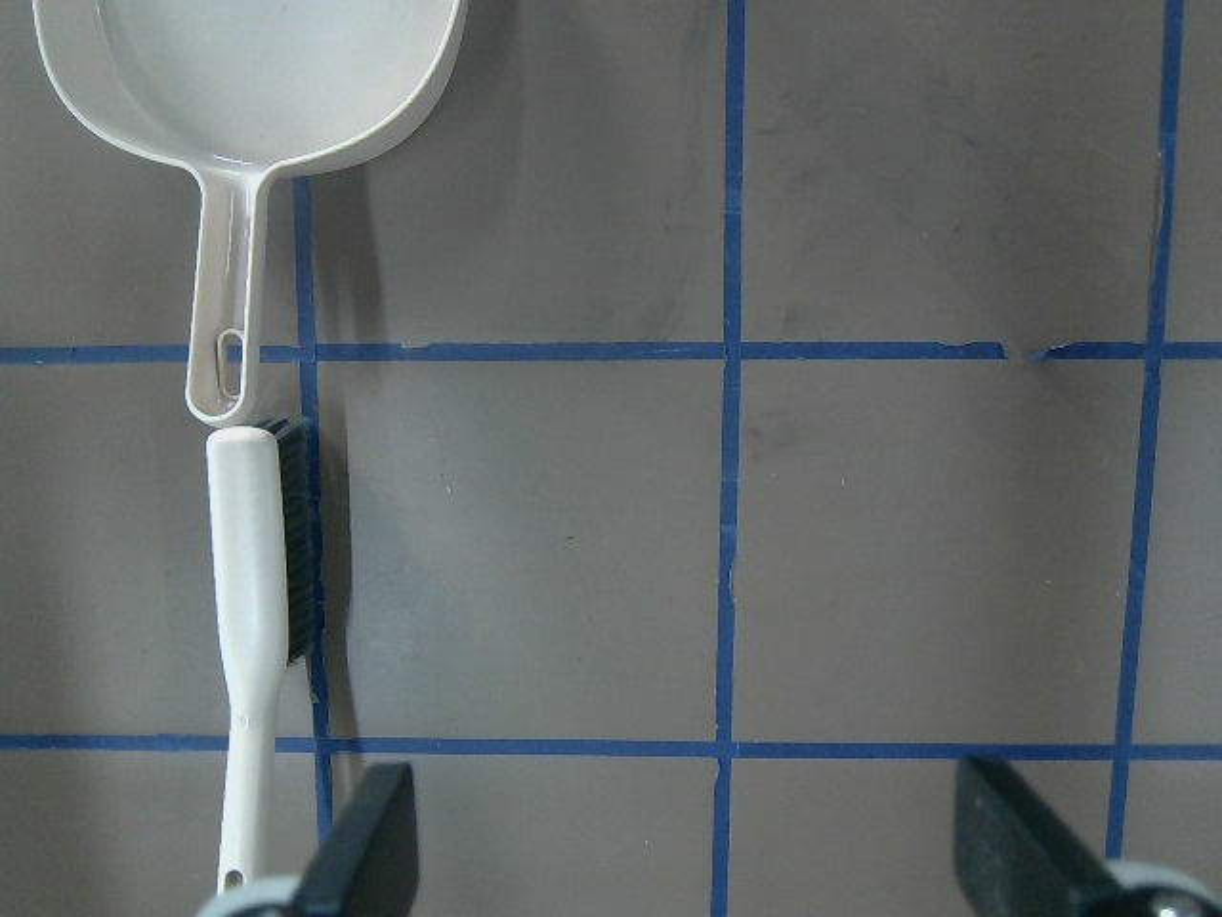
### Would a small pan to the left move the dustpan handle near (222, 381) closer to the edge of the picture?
No.

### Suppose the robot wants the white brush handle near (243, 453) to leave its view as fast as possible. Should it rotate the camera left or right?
Right.

